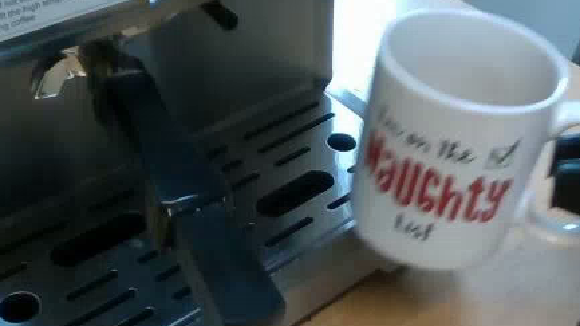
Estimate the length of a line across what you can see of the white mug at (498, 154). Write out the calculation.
Physical span: about 11.3 cm
Opposite edges: (478, 262), (523, 26)
Apparent span = sqrt((523 - 478)^2 + (262 - 26)^2) = 240 px
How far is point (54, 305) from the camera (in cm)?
39.6
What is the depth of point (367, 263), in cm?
47.5
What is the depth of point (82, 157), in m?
0.44
